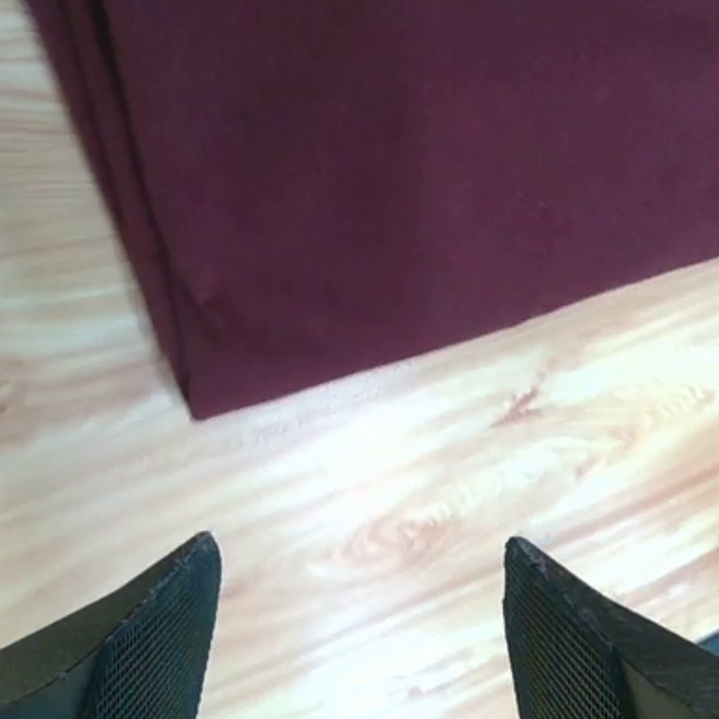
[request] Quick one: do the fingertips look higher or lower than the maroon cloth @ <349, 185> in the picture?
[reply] The fingertips are lower in the picture.
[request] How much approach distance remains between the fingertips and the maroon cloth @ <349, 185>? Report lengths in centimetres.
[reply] Something like 12.3 cm.
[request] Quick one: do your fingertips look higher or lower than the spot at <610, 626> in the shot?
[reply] The fingertips are higher in the shot.
